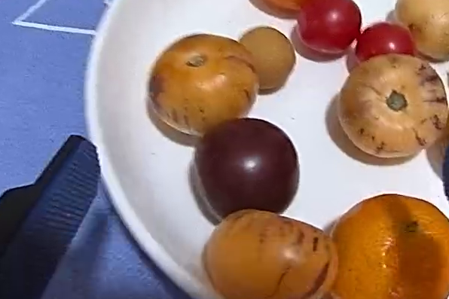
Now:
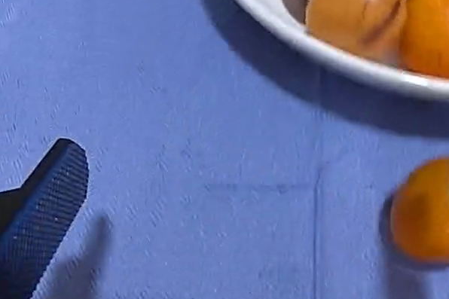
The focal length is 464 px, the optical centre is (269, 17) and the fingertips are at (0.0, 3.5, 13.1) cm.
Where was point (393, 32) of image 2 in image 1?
[319, 295]
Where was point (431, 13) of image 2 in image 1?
[369, 267]
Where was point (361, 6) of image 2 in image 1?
[277, 274]
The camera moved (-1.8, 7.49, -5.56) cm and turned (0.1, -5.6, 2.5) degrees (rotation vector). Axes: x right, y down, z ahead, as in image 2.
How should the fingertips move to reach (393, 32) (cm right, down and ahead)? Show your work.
In image 1: (319, 295)
Lens distortion: too large to triangulate
Depth ≈ 17.1 cm
Right of the camera = (x − centre x) × depth ÷ focal length = (393 − 269) × 17.1 ÷ 464 = 4.6 cm
Down from the camera = (y − centre y) × depth ÷ focal length = (32 − 17) × 17.1 ÷ 464 = 0.6 cm
From the fingertips = (right, down, depth) − fingertips = (4.6, 0.6, 17.1) − (0.0, 3.5, 13.1) = (4.6, -2.9, 4.0) cm
Is that point where the fingertips would close? no
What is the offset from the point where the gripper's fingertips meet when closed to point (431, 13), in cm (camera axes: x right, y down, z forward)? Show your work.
In image 1: (369, 267)
Lens distortion: too large to triangulate
Depth ≈ 17.5 cm
Right of the camera ≈ 6.4 cm
Down from the camera ≈ -0.1 cm
From the fingertips = (right, down, depth) − fingertips = (6.4, -0.1, 17.5) − (0.0, 3.5, 13.1) = (6.4, -3.6, 4.4) cm
Is that point where the fingertips would close? no
